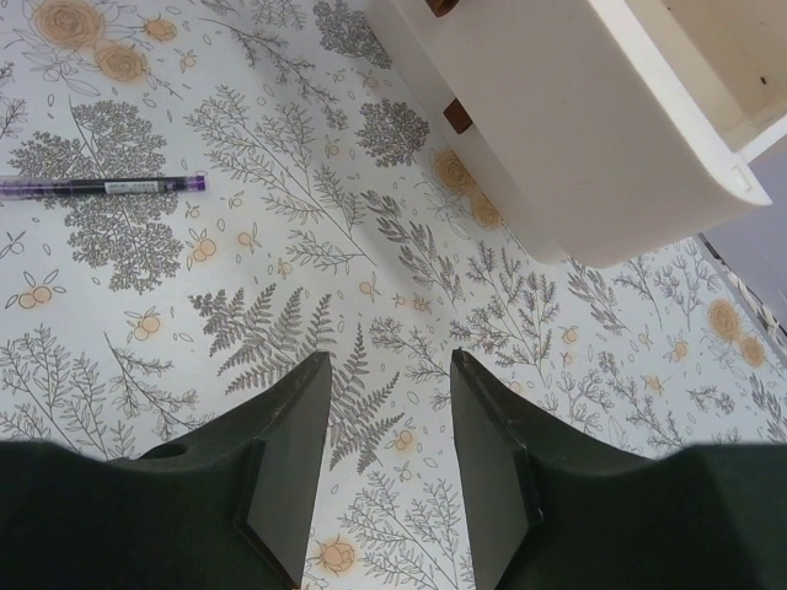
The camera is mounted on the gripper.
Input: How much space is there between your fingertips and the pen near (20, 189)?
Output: 10.5 in.
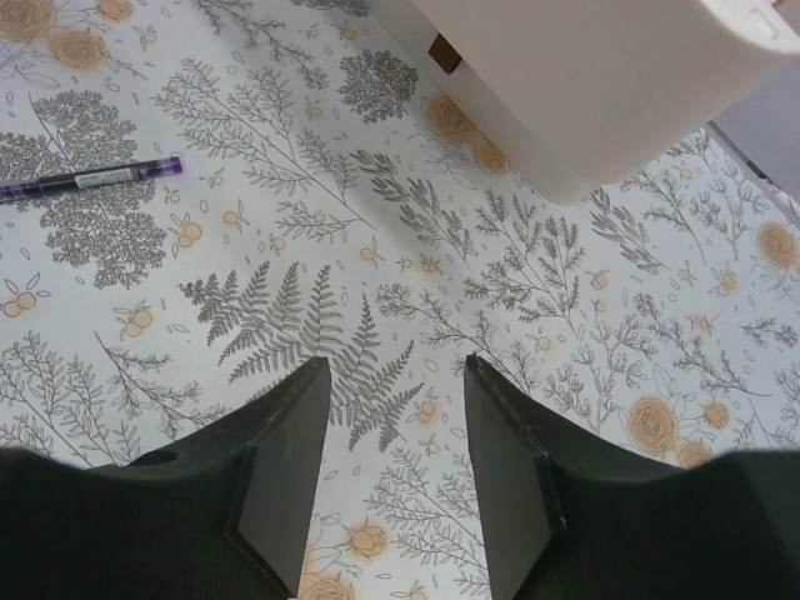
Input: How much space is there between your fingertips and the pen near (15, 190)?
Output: 10.4 in.
